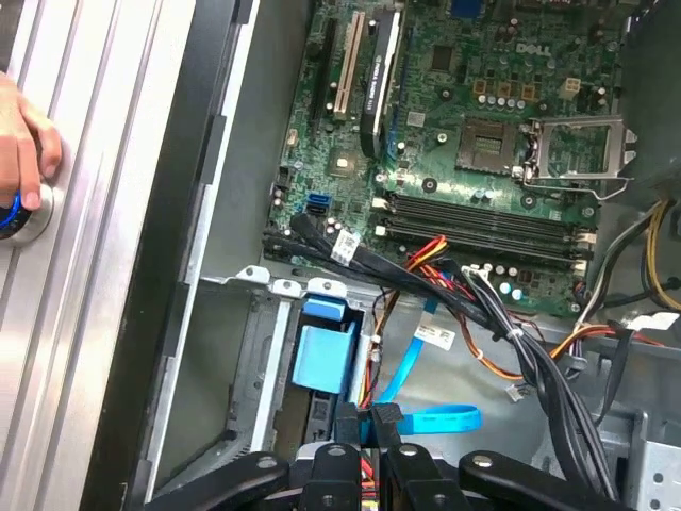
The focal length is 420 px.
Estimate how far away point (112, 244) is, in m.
0.375
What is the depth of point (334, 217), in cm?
33.3
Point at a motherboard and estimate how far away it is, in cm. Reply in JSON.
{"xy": [460, 119], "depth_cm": 33.0}
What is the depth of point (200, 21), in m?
0.188
